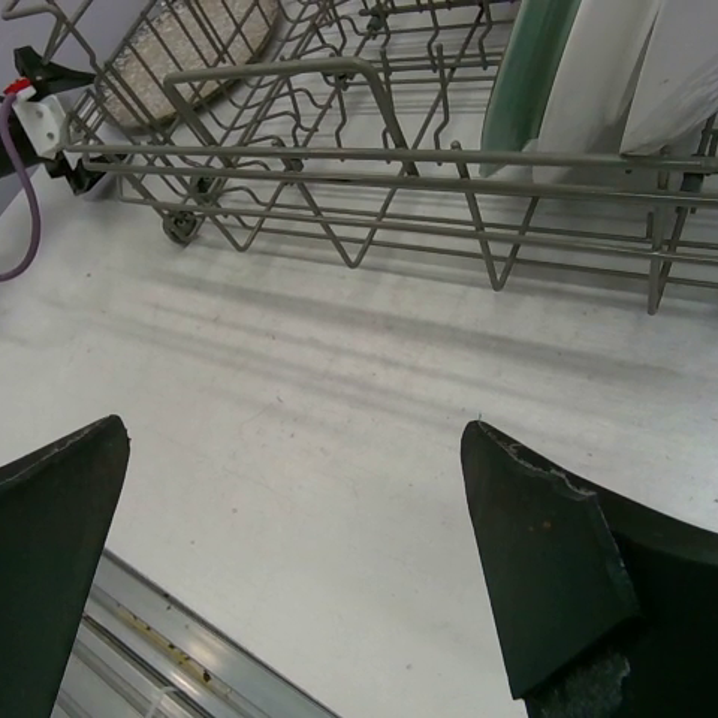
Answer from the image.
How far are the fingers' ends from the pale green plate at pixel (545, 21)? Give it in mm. 226 mm
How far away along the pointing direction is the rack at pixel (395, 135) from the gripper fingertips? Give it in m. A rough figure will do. 0.18 m
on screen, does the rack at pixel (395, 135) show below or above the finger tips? above
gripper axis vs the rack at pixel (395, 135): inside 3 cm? nope
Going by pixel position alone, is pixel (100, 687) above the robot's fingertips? nope
